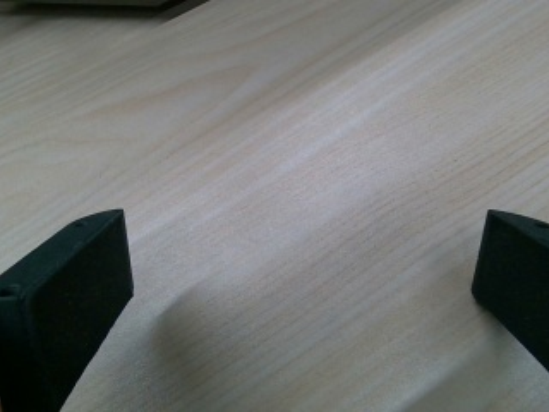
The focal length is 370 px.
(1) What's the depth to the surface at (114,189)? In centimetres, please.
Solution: 16.6 cm
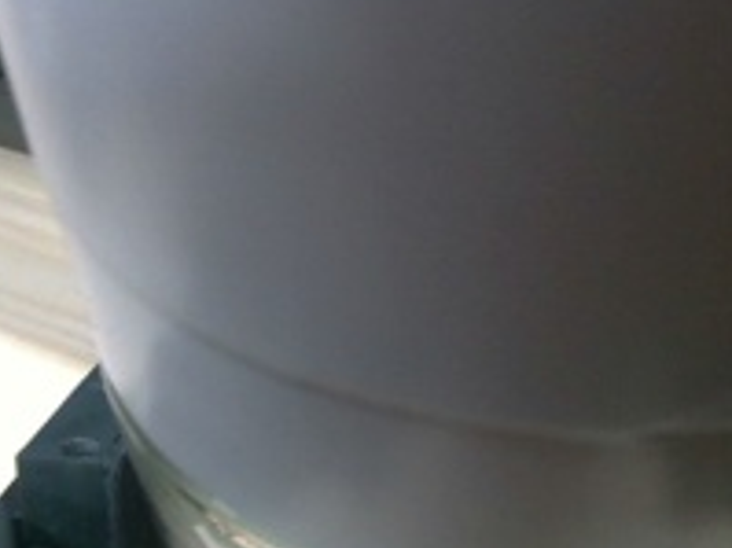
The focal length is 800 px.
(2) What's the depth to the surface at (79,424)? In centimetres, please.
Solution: 7.9 cm
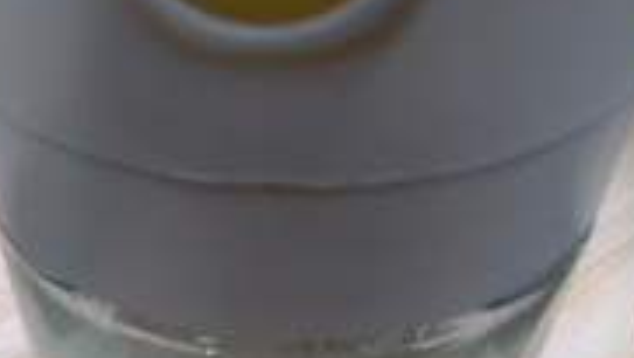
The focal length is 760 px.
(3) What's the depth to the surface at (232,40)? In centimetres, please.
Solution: 6.0 cm
